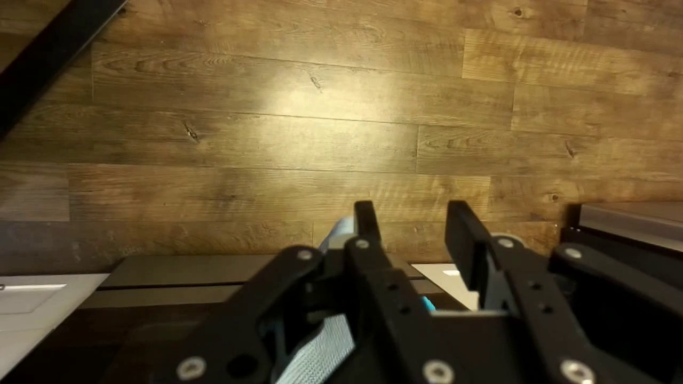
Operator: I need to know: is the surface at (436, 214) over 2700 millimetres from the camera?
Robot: no
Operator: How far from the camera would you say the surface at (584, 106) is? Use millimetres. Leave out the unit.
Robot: 1388
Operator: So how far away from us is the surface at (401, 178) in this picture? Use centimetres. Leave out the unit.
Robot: 128.2
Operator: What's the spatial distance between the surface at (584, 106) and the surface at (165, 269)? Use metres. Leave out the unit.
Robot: 1.455
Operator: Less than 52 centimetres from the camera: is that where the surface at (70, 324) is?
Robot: no
